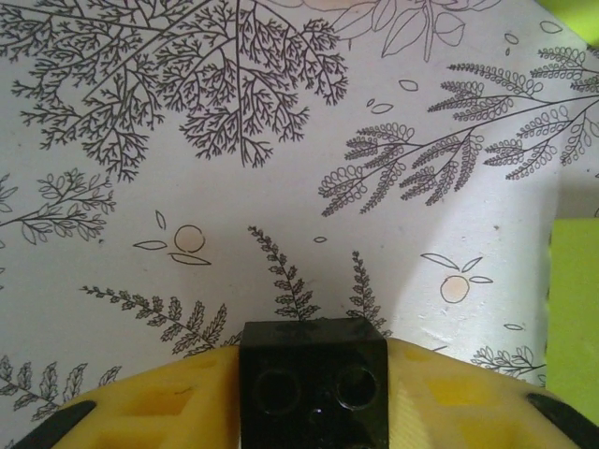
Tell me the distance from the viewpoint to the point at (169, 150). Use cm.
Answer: 9.2
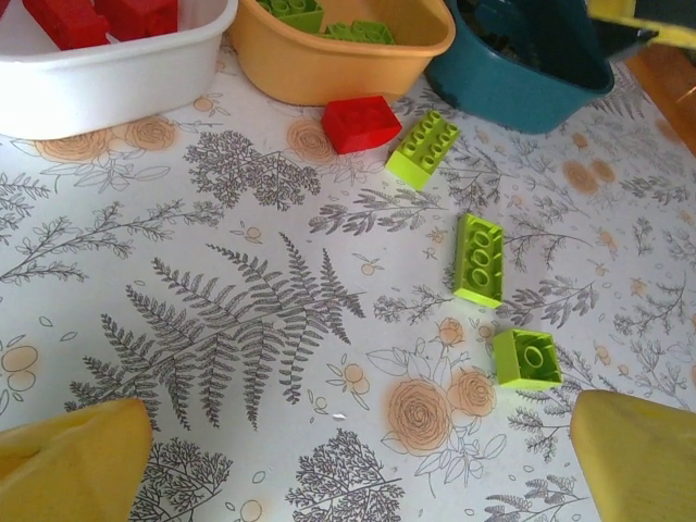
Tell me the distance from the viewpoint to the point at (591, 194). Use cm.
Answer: 39.2
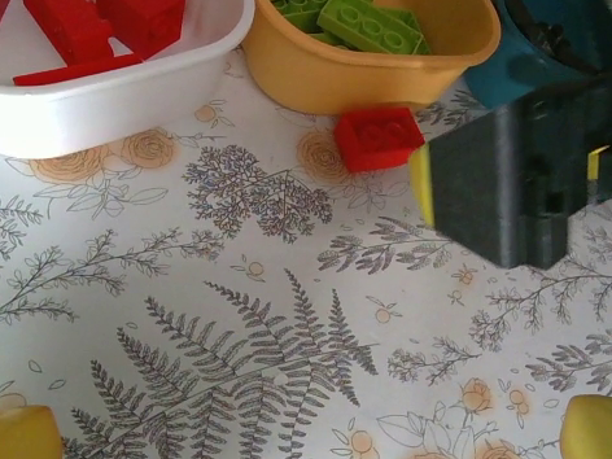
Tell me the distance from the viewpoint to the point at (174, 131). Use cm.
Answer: 28.9
